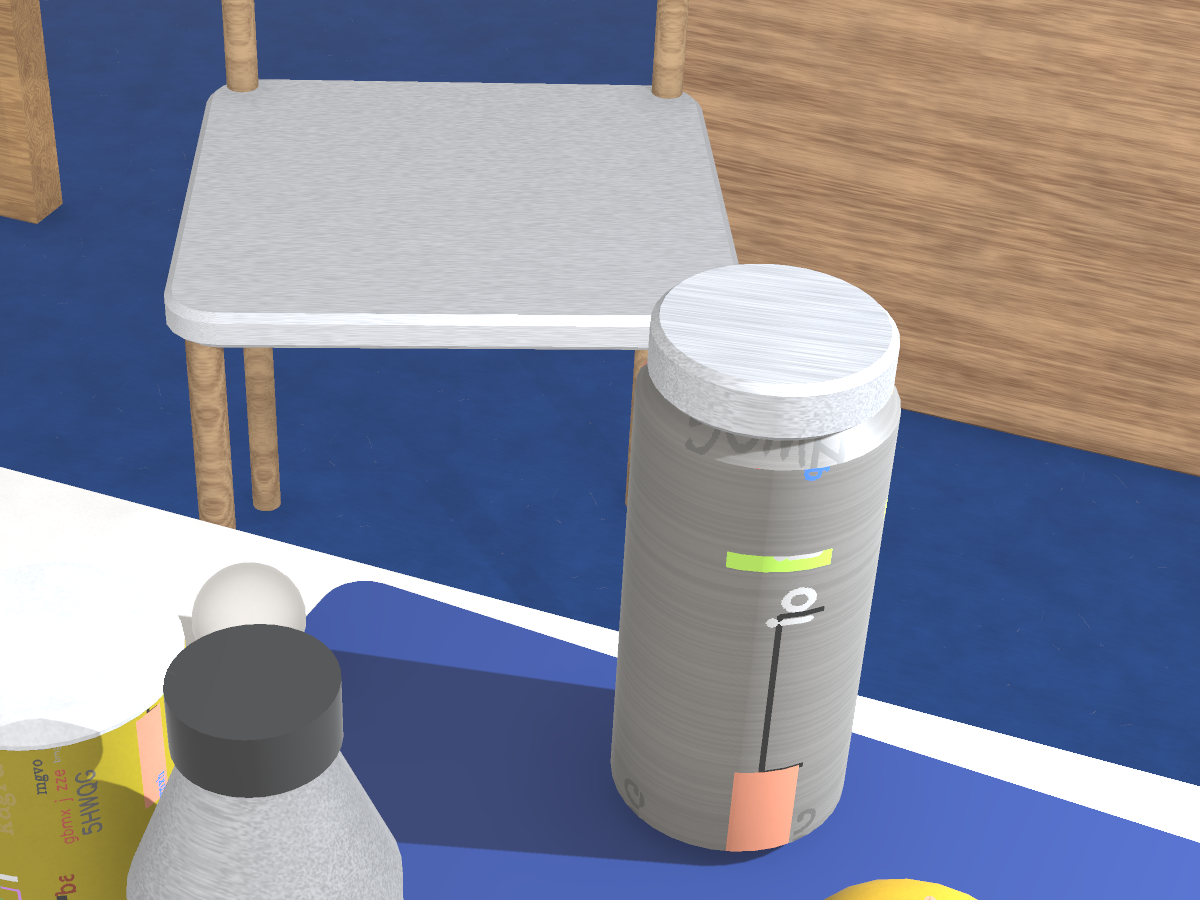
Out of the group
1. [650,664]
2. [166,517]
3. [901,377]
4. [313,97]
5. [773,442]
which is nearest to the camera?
[773,442]

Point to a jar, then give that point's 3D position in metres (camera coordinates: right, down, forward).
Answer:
(751, 551), at (0.035, 0.023, 0.472)

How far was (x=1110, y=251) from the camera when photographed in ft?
6.88

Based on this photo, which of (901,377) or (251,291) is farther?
(901,377)

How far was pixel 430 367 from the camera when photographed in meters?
2.31

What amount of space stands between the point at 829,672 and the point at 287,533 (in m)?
1.59

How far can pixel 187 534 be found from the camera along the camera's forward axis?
0.64 m

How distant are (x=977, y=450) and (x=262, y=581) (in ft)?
5.68

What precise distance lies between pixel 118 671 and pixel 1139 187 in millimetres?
1809

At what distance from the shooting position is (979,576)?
204.1 cm

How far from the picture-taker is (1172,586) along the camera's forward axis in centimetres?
204.1

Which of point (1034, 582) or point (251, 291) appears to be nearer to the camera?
point (251, 291)

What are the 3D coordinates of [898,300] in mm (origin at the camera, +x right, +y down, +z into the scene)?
(322, -161, 2211)

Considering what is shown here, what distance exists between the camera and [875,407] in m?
0.47

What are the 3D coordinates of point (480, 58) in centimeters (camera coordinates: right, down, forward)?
(-17.6, -57.6, 301.6)

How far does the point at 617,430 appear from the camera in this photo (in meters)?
2.23

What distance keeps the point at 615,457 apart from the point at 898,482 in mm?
301

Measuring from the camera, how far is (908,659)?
1.93m
